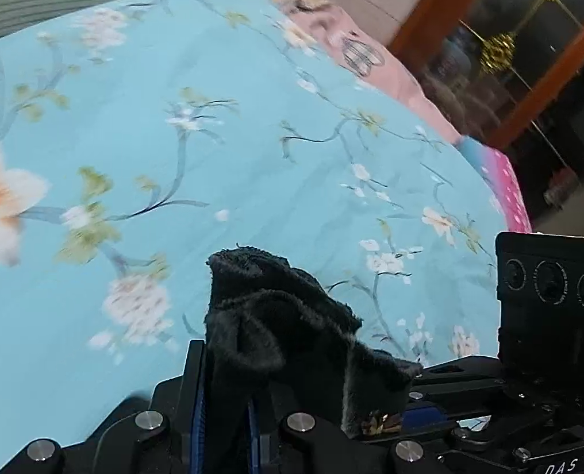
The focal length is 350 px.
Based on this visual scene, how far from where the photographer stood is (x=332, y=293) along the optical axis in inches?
12.92

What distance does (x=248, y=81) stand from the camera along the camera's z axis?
42.7cm

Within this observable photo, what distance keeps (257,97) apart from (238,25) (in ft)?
0.576

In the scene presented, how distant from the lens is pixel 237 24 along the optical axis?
48.3 centimetres

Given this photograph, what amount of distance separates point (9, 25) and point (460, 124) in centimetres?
252.1

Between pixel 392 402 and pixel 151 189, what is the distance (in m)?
0.249

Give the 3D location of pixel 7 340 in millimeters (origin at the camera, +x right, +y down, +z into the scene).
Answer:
(-182, 67, 167)

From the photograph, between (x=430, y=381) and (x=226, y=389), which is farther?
(x=430, y=381)

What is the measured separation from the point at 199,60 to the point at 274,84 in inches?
4.37

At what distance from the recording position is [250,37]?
1.601 feet

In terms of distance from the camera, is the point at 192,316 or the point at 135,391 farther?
the point at 192,316

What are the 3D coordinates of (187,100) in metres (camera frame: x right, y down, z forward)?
(-0.108, -0.149, 0.351)

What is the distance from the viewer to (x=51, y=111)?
24.9cm

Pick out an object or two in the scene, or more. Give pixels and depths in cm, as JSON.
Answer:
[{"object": "black pants", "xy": [278, 318], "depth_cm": 10.3}, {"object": "light blue floral sheet", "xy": [31, 163], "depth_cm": 22.6}]

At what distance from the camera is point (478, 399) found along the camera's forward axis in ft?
0.545

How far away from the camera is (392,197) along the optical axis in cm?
47.6

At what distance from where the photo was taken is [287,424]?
7.3cm

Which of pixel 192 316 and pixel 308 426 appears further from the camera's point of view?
pixel 192 316
